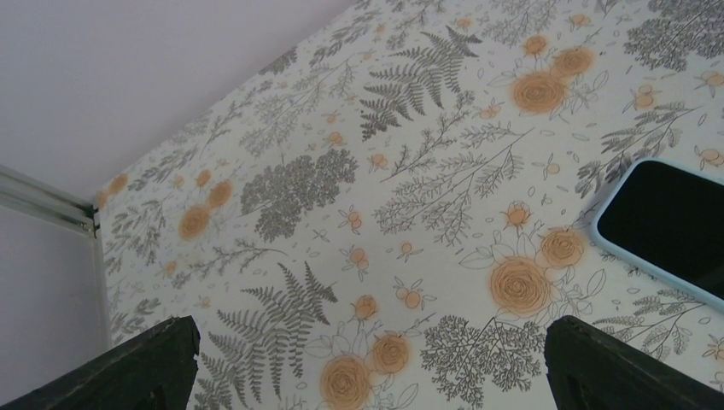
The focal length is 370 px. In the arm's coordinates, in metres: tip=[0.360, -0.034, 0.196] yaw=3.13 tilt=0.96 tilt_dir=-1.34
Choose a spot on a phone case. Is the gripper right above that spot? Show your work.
Phone case: pixel (669, 278)
Spot straight below the gripper: (462, 375)
Offset right in the image ≈ 0.133 m
Offset up in the image ≈ 0.050 m
Image right, in the arm's axes = (cos(yaw), sin(yaw)) = (cos(3.13), sin(3.13)) = (-1.000, 0.012)
Image up, in the arm's axes = (-sin(yaw), cos(yaw)) = (-0.012, -1.000)
Move = offset right × image right + offset up × image up = 0.133 × (-1.000, 0.012) + 0.050 × (-0.012, -1.000) = (-0.134, -0.048) m
New position = tip + move = (0.360, -0.034) + (-0.134, -0.048) = (0.226, -0.082) m
Length of the move = √((-0.134)² + (-0.048)²) = 0.142 m
Lined up (within 0.02 m)? 0.142 ≥ 0.02, so no
